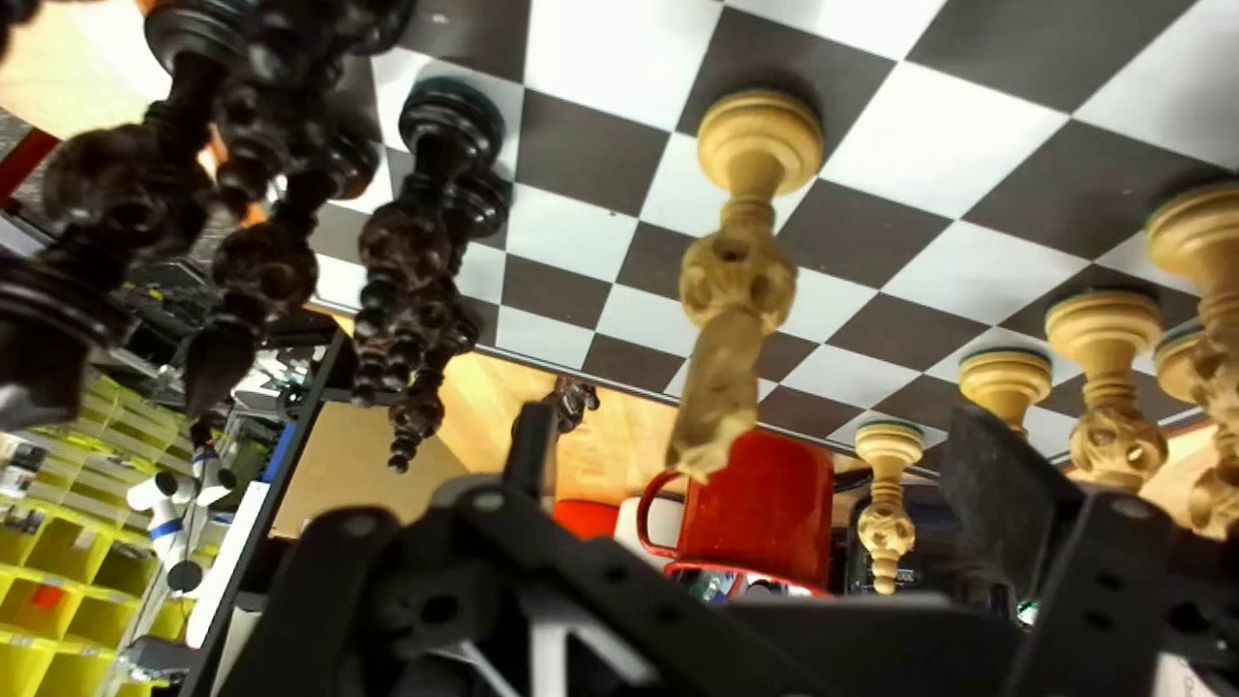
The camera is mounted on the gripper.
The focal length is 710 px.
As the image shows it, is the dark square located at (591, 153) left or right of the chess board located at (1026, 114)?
left
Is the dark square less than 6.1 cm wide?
yes
